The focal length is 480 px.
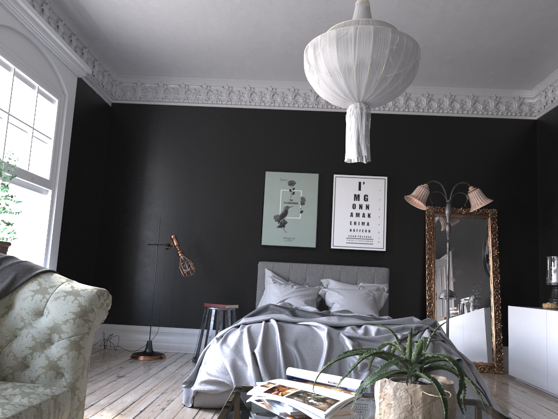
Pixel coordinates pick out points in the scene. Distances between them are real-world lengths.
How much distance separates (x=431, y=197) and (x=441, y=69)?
1.73m

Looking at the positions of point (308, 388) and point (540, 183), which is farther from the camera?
point (540, 183)

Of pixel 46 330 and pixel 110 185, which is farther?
pixel 110 185

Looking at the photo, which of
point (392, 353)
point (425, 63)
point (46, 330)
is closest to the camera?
point (392, 353)

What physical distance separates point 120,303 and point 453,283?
4.60m

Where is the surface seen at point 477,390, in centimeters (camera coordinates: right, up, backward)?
(58, -50, -140)

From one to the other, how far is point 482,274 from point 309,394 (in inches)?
220

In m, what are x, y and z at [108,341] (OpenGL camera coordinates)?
(-2.35, -1.68, -6.66)

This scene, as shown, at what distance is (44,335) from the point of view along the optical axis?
2654 mm

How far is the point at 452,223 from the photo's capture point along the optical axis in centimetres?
673

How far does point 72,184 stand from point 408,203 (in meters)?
4.48

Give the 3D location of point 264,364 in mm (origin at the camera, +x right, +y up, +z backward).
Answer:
(-116, -1125, -3741)

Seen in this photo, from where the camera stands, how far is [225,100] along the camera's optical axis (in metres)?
7.04

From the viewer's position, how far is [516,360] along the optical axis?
5.80 m

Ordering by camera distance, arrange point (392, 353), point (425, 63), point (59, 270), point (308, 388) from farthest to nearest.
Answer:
point (425, 63), point (59, 270), point (308, 388), point (392, 353)

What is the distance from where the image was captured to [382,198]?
680 centimetres

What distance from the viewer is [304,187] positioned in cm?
685

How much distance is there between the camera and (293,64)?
6.44 metres

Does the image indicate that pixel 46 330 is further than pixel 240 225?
No

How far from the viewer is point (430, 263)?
21.7ft

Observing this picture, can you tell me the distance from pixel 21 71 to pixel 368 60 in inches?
138

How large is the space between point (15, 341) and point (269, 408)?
5.67 feet

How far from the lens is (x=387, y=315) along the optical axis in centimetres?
649
